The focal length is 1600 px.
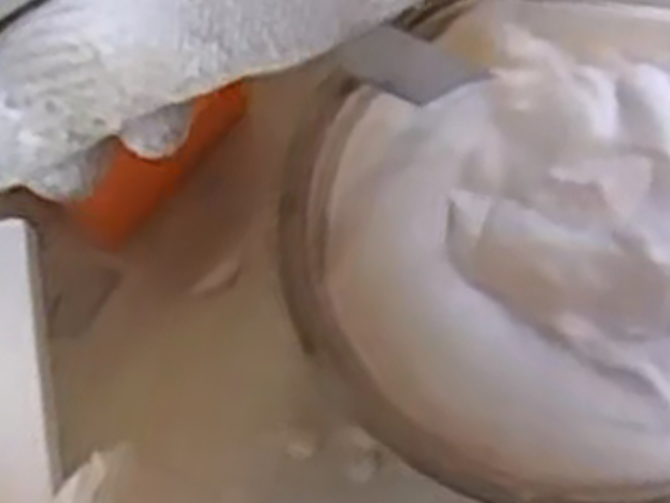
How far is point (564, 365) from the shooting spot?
14.64 inches

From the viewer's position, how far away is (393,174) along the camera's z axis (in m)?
0.399

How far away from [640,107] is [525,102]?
0.030 m

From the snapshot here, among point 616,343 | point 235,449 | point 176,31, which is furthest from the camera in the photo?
point 235,449

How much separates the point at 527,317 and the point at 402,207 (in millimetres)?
43

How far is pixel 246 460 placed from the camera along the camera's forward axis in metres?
0.416

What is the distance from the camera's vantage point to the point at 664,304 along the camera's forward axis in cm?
38.4

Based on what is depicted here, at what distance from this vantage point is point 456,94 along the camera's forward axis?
0.408 meters

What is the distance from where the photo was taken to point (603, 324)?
37.7cm

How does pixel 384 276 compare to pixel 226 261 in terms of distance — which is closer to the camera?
pixel 384 276

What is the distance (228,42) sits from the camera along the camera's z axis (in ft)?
0.921

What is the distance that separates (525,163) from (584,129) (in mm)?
21

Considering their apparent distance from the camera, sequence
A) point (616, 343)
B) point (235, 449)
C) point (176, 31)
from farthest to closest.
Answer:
point (235, 449) → point (616, 343) → point (176, 31)

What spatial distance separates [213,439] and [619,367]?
4.38 inches

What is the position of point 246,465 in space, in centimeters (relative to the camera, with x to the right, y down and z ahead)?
(-2.3, 5.5, 41.6)

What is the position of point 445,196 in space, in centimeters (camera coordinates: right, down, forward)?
(2.7, -1.3, 38.4)

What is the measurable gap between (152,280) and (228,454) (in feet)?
0.169

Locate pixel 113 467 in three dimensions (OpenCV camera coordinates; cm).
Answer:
(-4.1, 4.0, 30.3)

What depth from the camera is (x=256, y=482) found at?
16.30 inches

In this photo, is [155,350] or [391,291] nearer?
[391,291]

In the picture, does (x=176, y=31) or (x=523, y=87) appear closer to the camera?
(x=176, y=31)

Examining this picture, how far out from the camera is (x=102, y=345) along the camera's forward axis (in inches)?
16.94

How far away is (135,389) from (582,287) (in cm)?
12.3
